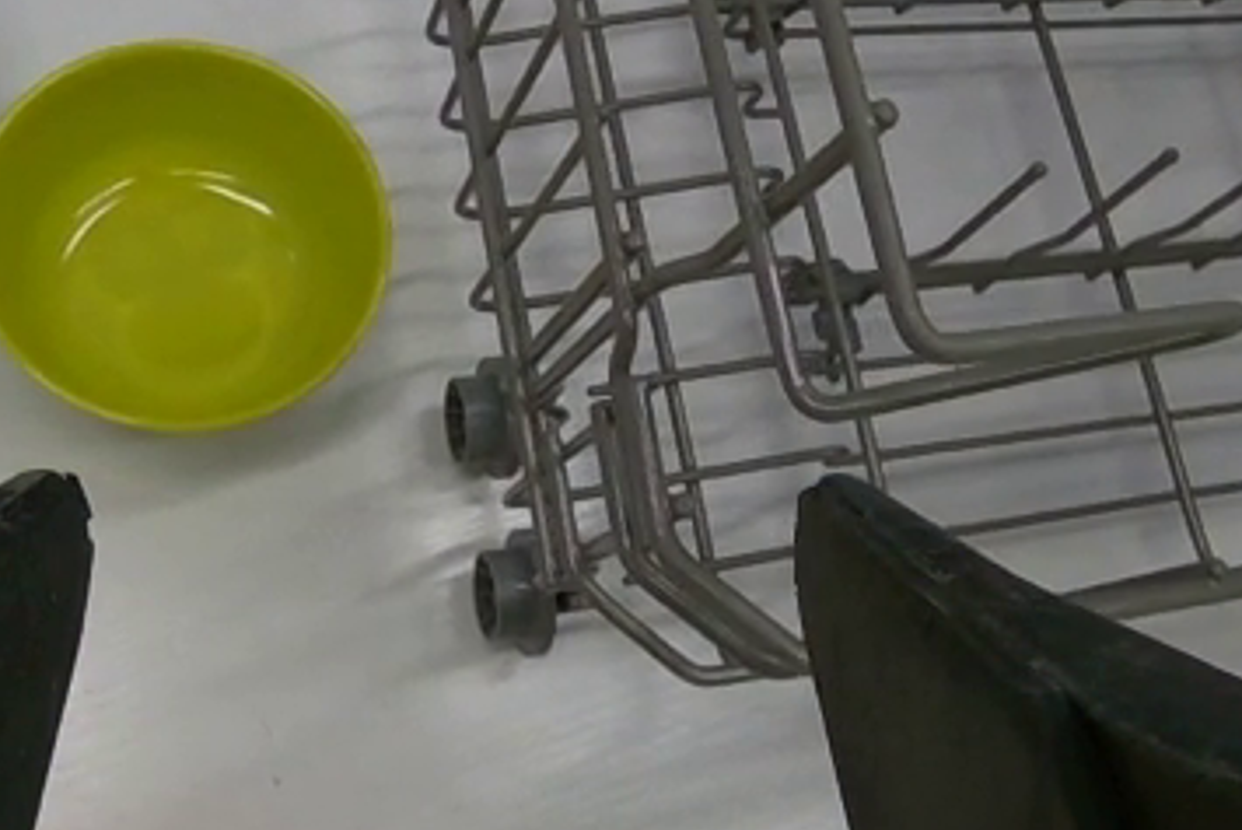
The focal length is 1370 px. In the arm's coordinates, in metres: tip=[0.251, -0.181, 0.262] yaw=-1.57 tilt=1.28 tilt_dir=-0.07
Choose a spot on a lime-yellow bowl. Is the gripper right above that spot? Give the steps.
Lime-yellow bowl: at (176, 222)
Spot straight below the gripper: (273, 737)
Offset right in the image ≈ -0.039 m
Offset up in the image ≈ 0.147 m
Image right, in the arm's axes = (cos(yaw), sin(yaw)) = (cos(-1.57), sin(-1.57)) = (0.001, -1.000)
Image up, in the arm's axes = (-sin(yaw), cos(yaw)) = (1.000, 0.001)
Move = offset right × image right + offset up × image up = -0.039 × (0.001, -1.000) + 0.147 × (1.000, 0.001) = (0.147, 0.039) m
New position = tip + move = (0.251, -0.181) + (0.147, 0.039) = (0.398, -0.142) m
Distance to move = √(0.147² + 0.039²) = 0.152 m
Lined up (within 0.02 m)? 0.152 ≥ 0.02, so no
